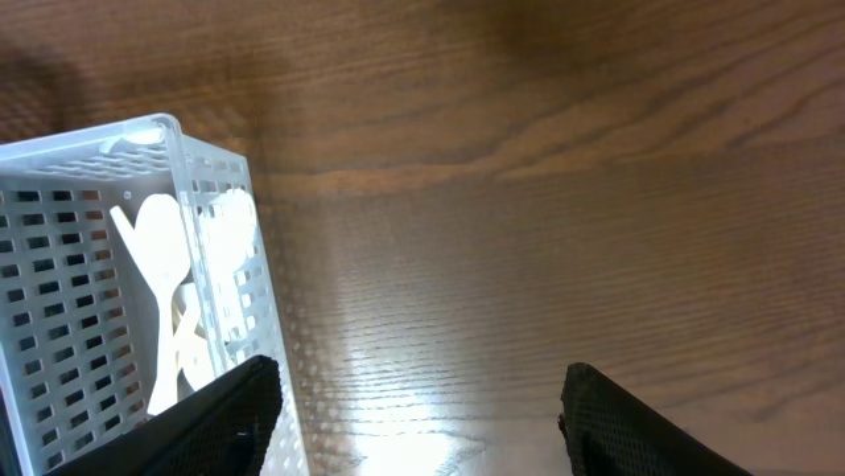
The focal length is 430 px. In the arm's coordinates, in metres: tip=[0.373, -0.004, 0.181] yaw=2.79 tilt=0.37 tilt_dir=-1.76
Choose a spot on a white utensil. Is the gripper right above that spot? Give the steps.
White utensil: at (156, 245)
Where the gripper would land: (438, 272)
Error right in the picture: about -0.183 m
Error up in the picture: about 0.017 m
Picture right, in the arm's axes = (cos(yaw), sin(yaw)) = (cos(2.79), sin(2.79)) = (-0.939, 0.344)
Picture up, in the arm's axes = (-sin(yaw), cos(yaw)) = (-0.344, -0.939)
Move = error right * picture right + error up * picture up = -0.183 * (-0.939, 0.344) + 0.017 * (-0.344, -0.939) = (0.166, -0.079) m
Target = tip + move = (0.373, -0.004) + (0.166, -0.079) = (0.539, -0.083) m
Distance to move = sqrt(0.166^2 + (-0.079)^2) = 0.184 m
Lined up (within 0.02 m)? 0.184 >= 0.02, so no
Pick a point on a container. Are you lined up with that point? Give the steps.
Container: at (77, 303)
Where the gripper would land: (438, 272)
Error right in the picture: about -0.226 m
Error up in the picture: about -0.018 m
Picture right, in the arm's axes = (cos(yaw), sin(yaw)) = (cos(2.79), sin(2.79)) = (-0.939, 0.344)
Picture up, in the arm's axes = (-sin(yaw), cos(yaw)) = (-0.344, -0.939)
Move = error right * picture right + error up * picture up = -0.226 * (-0.939, 0.344) + (-0.018) * (-0.344, -0.939) = (0.218, -0.061) m
Target = tip + move = (0.373, -0.004) + (0.218, -0.061) = (0.591, -0.065) m
Distance to move = sqrt(0.218^2 + (-0.061)^2) = 0.226 m
Lined up (within 0.02 m)? 0.226 >= 0.02, so no
